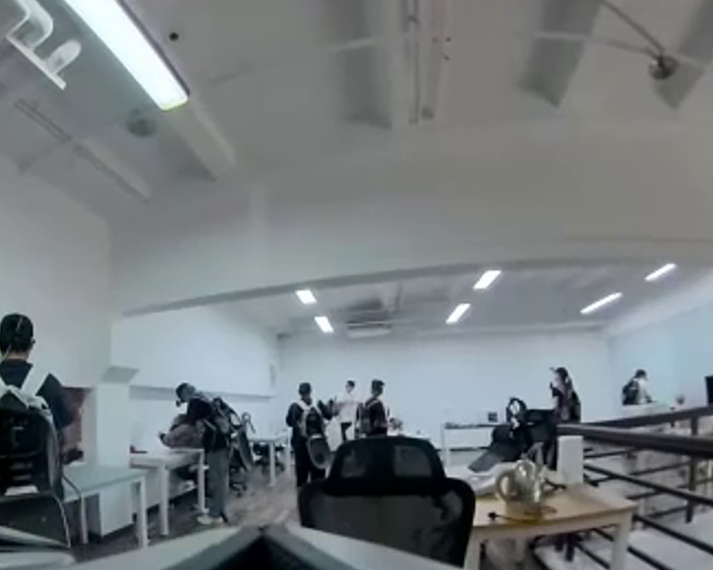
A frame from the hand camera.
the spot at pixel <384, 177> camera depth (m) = 2.6
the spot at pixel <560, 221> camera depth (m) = 2.5
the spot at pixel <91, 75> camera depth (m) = 1.5
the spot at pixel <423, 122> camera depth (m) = 2.7
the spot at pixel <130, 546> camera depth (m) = 1.7
